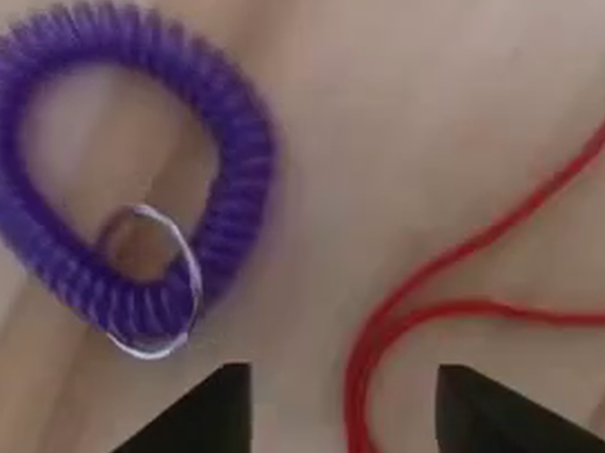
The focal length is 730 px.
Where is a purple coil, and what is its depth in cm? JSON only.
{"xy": [81, 34], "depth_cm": 11.3}
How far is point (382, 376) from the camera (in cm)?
11.7
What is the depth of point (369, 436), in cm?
11.9
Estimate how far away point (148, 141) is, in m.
0.117
